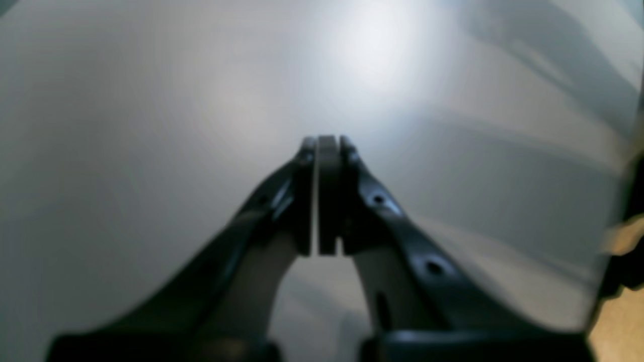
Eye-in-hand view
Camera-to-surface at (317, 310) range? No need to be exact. approximately 165 mm
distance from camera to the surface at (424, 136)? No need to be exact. approximately 226 mm
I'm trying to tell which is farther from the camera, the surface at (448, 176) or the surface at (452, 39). the surface at (452, 39)
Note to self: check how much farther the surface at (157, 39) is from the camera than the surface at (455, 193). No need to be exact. approximately 52 mm
